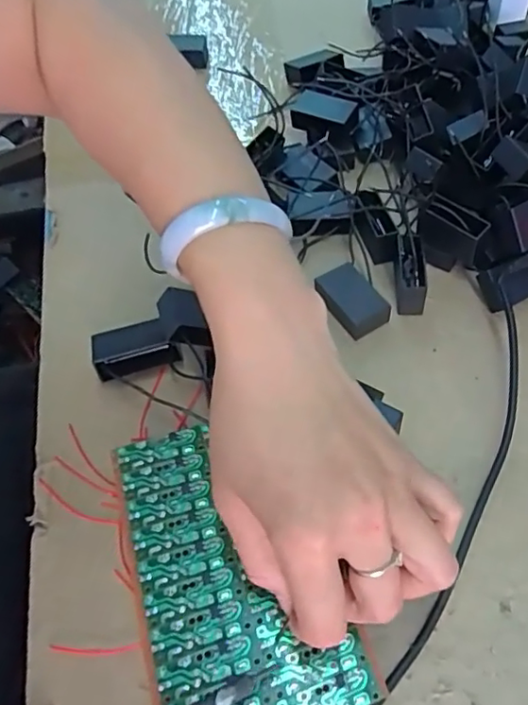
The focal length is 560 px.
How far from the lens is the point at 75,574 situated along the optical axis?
0.30 meters

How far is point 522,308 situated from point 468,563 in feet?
0.58

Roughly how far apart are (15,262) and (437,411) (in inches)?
30.59

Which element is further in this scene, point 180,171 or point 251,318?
point 180,171

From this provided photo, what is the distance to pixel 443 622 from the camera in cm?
26.0

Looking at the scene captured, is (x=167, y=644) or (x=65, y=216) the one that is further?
(x=65, y=216)

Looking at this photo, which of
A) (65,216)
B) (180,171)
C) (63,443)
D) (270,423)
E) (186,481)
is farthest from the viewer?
(65,216)

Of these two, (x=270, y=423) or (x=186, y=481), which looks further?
(x=186, y=481)

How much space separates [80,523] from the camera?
1.035 ft

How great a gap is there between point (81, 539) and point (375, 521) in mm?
174

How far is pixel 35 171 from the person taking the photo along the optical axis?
1.61m

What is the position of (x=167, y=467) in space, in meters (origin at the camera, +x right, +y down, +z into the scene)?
(-0.048, 0.062, 0.312)

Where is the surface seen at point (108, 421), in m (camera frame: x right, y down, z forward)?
(-0.087, 0.041, 0.348)

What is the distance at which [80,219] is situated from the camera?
0.45 m

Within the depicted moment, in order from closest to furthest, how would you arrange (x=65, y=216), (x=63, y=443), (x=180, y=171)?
(x=180, y=171)
(x=63, y=443)
(x=65, y=216)

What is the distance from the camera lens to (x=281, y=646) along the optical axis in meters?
0.26

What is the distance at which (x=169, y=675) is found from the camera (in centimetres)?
25.6

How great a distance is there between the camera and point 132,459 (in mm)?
316

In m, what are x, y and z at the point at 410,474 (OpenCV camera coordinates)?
(0.063, 0.052, 0.228)

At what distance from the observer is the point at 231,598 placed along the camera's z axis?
271 millimetres

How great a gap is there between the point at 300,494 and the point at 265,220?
12.4cm

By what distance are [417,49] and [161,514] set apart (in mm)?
405

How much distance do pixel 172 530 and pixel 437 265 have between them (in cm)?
24.5
